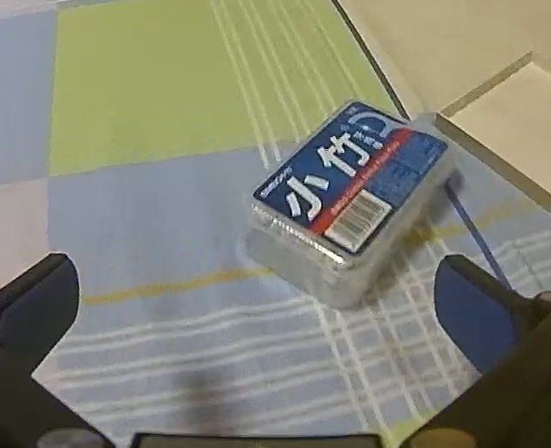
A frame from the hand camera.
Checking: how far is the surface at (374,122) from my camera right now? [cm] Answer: Maybe 26.2 centimeters.
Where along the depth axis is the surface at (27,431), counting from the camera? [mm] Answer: Looks like 66 millimeters.
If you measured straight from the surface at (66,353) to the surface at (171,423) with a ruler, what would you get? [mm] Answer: Just about 48 millimeters.
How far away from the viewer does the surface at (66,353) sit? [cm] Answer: I'd estimate 22.1 centimeters.
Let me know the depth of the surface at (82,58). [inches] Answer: Approximately 13.1 inches.
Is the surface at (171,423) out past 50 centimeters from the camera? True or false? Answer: False.
